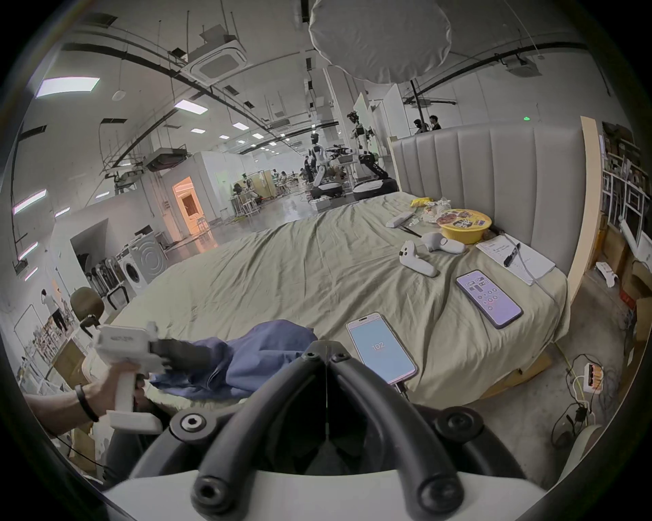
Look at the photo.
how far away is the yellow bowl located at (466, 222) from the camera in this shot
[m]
0.49
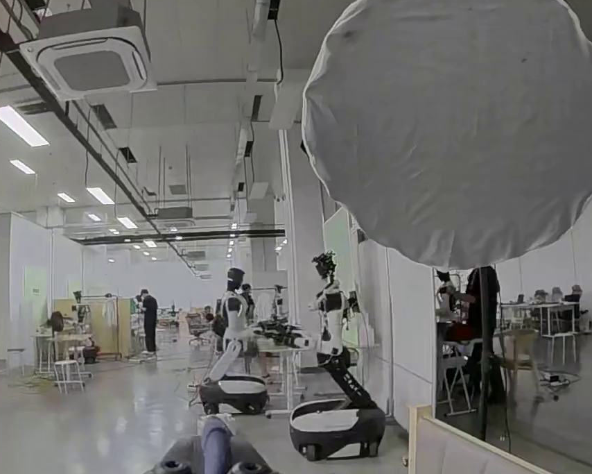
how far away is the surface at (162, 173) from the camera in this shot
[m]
8.24
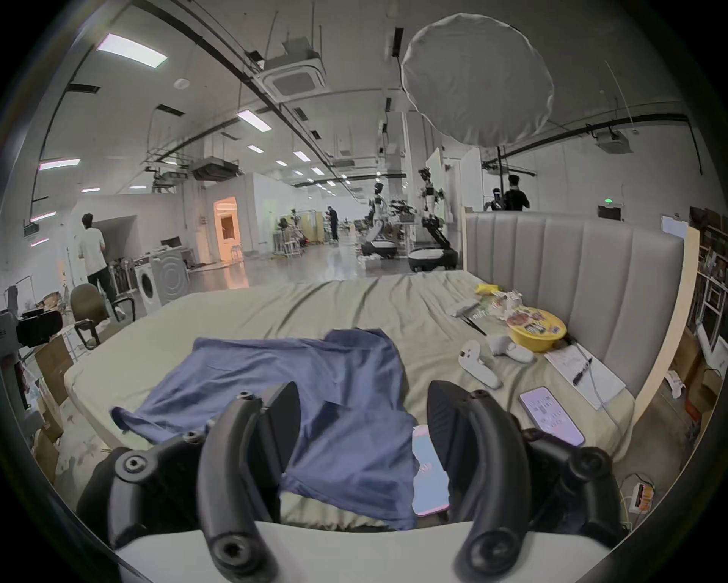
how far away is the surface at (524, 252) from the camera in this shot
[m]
0.64
